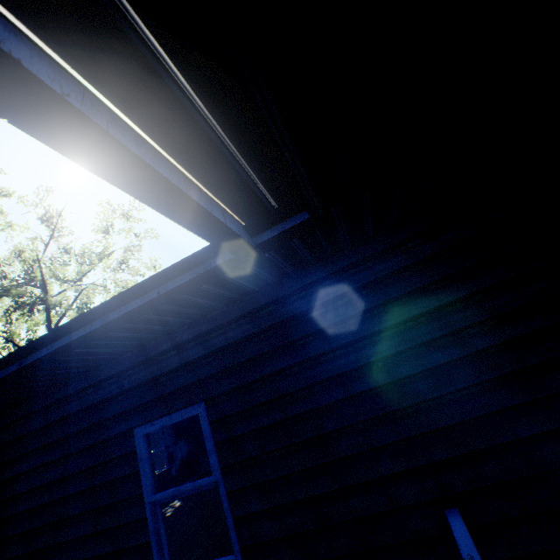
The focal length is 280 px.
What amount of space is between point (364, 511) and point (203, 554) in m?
5.11

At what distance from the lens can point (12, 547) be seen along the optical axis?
3643mm

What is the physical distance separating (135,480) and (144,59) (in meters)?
4.06

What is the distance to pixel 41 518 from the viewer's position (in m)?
3.59

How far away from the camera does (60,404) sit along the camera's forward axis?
3900 millimetres

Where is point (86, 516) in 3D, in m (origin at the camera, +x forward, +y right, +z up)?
(3.38, -2.34, -2.86)

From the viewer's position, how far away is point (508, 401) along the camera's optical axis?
7.53 ft

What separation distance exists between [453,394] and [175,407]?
9.57ft

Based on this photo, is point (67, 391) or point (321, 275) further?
point (67, 391)

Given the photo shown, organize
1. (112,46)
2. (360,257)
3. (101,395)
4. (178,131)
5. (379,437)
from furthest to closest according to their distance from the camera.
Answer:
(101,395)
(360,257)
(379,437)
(178,131)
(112,46)

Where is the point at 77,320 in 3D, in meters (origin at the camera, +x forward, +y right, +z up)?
(2.30, -1.67, -0.33)

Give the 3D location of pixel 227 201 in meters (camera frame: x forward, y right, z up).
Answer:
(1.66, -0.31, 0.46)

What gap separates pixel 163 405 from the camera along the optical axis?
3359 mm

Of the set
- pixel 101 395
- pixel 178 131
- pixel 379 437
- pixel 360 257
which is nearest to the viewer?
pixel 178 131

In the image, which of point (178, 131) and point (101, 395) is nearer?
point (178, 131)

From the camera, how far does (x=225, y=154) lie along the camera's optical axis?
4.41 ft

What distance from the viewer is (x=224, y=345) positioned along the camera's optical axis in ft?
10.7

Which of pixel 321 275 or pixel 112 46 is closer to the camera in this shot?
pixel 112 46

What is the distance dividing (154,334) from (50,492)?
2.55 m

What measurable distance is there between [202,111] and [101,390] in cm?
394

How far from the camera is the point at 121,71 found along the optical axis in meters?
0.90

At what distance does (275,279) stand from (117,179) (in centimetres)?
216

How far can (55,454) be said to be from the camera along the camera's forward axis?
374 cm
